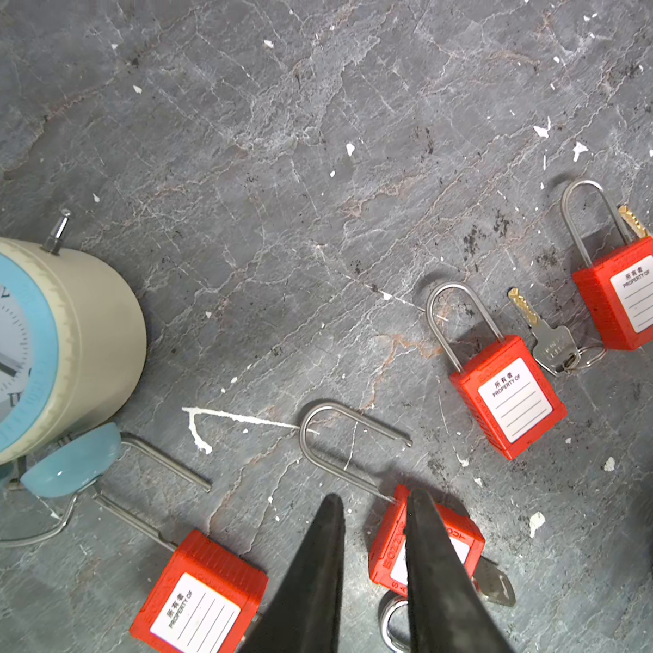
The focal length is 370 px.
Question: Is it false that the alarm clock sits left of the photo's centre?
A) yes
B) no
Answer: B

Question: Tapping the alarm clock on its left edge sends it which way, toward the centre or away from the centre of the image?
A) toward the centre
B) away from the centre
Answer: A

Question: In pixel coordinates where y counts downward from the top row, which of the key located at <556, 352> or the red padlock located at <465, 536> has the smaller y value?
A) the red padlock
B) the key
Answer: B

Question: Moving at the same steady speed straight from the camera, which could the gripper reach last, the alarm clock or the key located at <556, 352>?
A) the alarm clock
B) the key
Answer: B

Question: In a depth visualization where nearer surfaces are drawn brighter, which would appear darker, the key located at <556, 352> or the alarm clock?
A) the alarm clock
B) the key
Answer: B

